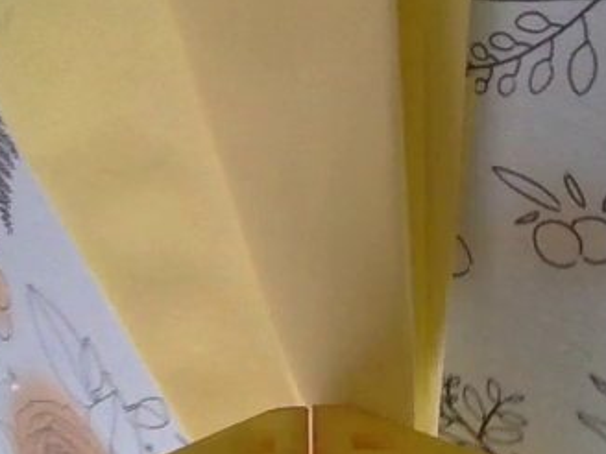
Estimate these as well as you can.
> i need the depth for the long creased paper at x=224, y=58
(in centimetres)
8.9
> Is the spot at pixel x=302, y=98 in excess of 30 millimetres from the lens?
yes
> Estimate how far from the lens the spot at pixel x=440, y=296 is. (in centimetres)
8.4
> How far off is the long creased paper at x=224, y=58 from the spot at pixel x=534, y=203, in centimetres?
4.1
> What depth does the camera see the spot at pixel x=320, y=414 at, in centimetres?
8.8
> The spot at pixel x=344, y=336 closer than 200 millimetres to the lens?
yes
